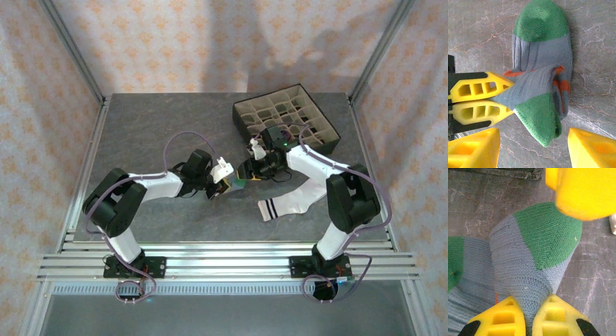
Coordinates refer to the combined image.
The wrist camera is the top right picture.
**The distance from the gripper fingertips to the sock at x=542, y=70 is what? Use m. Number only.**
0.06

